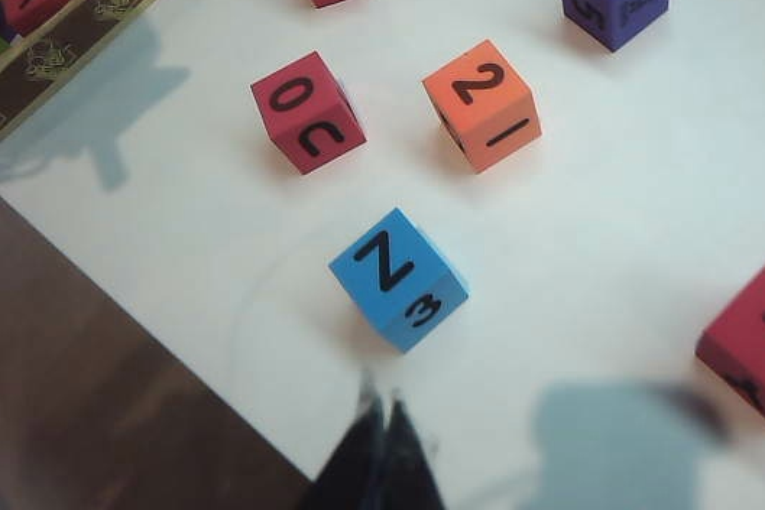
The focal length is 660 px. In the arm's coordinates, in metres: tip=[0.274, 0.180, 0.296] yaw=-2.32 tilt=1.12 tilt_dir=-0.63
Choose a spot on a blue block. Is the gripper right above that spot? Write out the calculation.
Blue block: pixel (398, 278)
Spot straight below the gripper: below the image
Offset right in the image ≈ -0.073 m
Offset up in the image ≈ 0.111 m
Image right, in the arm's axes = (cos(yaw), sin(yaw)) = (cos(-2.32), sin(-2.32)) = (-0.681, -0.732)
Image up, in the arm's axes = (-sin(yaw), cos(yaw)) = (0.732, -0.681)
Move = offset right · image right + offset up · image up = -0.073 · (-0.681, -0.732) + 0.111 · (0.732, -0.681) = (0.131, -0.022) m
Goal = tip + move = (0.274, 0.180) + (0.131, -0.022) = (0.405, 0.158) m
Length of the move = √(0.131² + (-0.022)²) = 0.133 m
Lined up (within 0.02 m)? 0.133 ≥ 0.02, so no
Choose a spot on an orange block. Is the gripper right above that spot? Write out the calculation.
Orange block: pixel (482, 98)
Spot straight below the gripper: below the image
Offset right in the image ≈ -0.026 m
Offset up in the image ≈ 0.219 m
Image right, in the arm's axes = (cos(yaw), sin(yaw)) = (cos(-2.32), sin(-2.32)) = (-0.681, -0.732)
Image up, in the arm's axes = (-sin(yaw), cos(yaw)) = (0.732, -0.681)
Move = offset right · image right + offset up · image up = -0.026 · (-0.681, -0.732) + 0.219 · (0.732, -0.681) = (0.178, -0.130) m
Goal = tip + move = (0.274, 0.180) + (0.178, -0.130) = (0.452, 0.050) m
Length of the move = √(0.178² + (-0.130)²) = 0.220 m
Lined up (within 0.02 m)? 0.220 ≥ 0.02, so no
